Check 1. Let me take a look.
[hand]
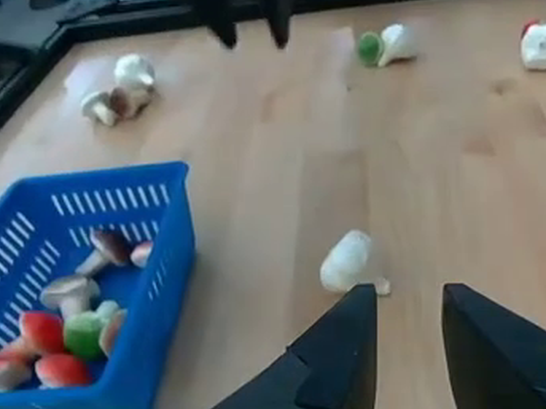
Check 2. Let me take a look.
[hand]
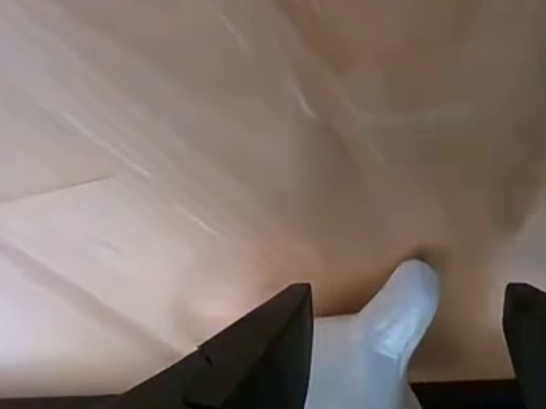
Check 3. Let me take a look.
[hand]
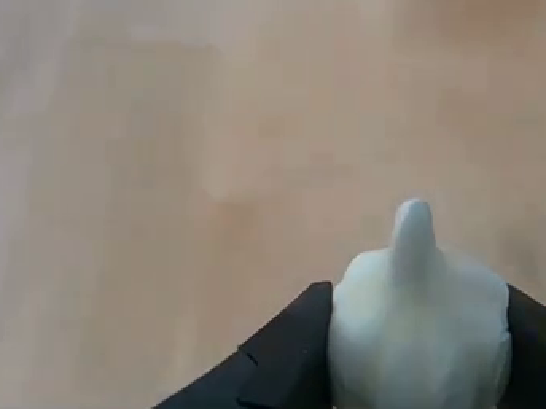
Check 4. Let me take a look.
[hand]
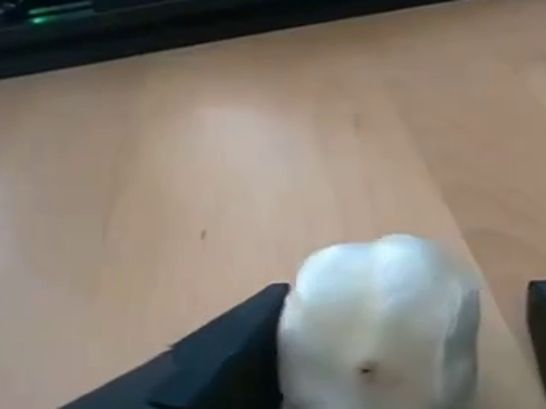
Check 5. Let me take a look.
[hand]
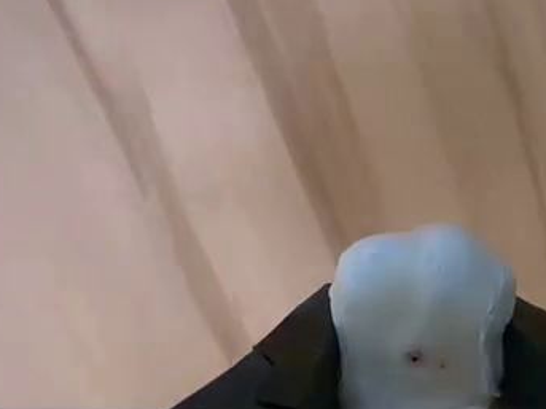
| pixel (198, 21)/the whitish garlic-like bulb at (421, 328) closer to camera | whitish garlic-like bulb at (421, 328) |
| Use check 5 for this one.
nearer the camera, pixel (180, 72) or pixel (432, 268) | pixel (432, 268) |
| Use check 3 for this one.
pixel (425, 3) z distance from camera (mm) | 138 |
